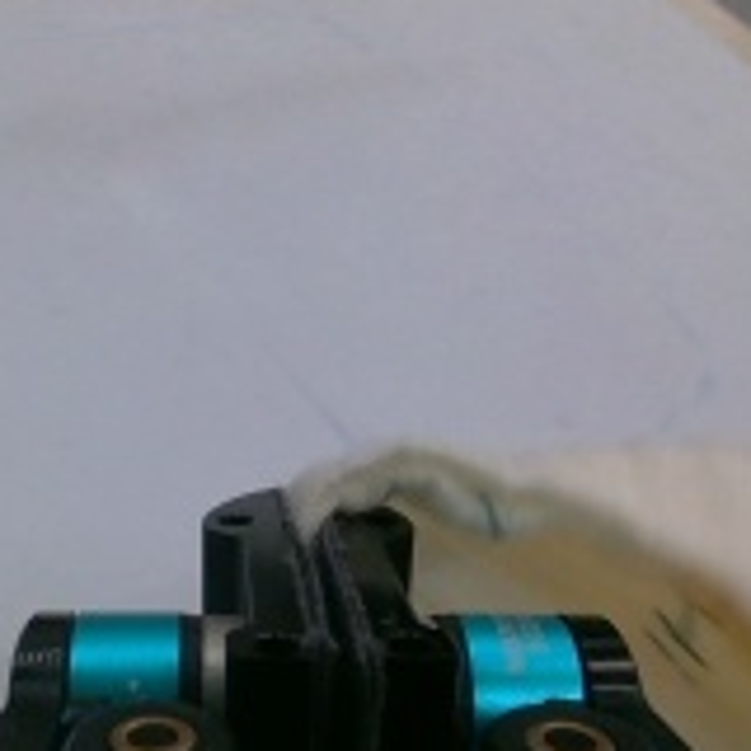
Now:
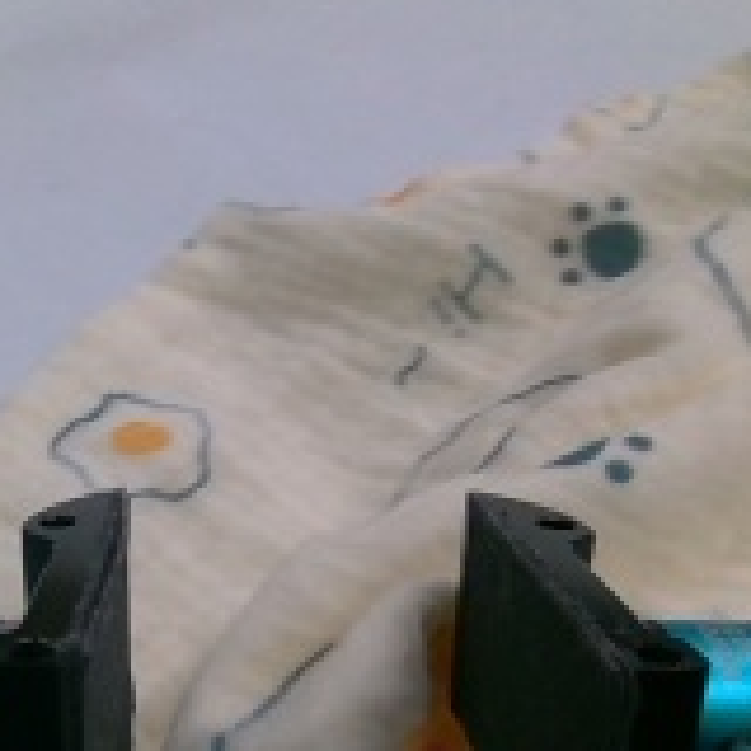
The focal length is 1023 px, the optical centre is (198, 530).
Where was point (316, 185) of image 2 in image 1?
[315, 353]
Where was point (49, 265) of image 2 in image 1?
[54, 406]
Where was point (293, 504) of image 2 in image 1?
hidden
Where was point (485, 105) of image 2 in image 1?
[468, 287]
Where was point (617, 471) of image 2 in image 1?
out of view
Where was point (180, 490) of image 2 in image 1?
hidden
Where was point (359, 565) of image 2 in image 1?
out of view
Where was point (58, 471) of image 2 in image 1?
hidden
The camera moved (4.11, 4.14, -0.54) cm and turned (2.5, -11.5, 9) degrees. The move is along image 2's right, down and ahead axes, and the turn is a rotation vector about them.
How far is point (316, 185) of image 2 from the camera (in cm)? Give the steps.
Same point in image 1: (315, 353)
Lens distortion: small
Without the rotation = (315, 353) rotated by (-2.5, 11.5, -9) degrees = (501, 359)
Parallax in x = 501 - 316 = 185 px
Pixels from centre = 501 - 198 = 303 px
Depth = (focal length * move right - pixels from centre * move ahead) / parallax = (1023 * 4.11 - 303 * (-0.54)) / 185 = (4204.53 - (-163.62)) / 185 = 4368.15 / 185 = 23.6 cm
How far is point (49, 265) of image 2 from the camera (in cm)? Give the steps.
Same point in image 1: (54, 406)
Lens distortion: small
Without the rotation = (54, 406) rotated by (-2.5, 11.5, -9) degrees = (246, 460)
Parallax in x = 246 - 49 = 197 px
Pixels from centre = 246 - 198 = 48 px
Depth = (focal length * move right - pixels from centre * move ahead) / parallax = (1023 * 4.11 - 48 * (-0.54)) / 197 = (4204.53 - (-25.92)) / 197 = 4230.45 / 197 = 21.5 cm
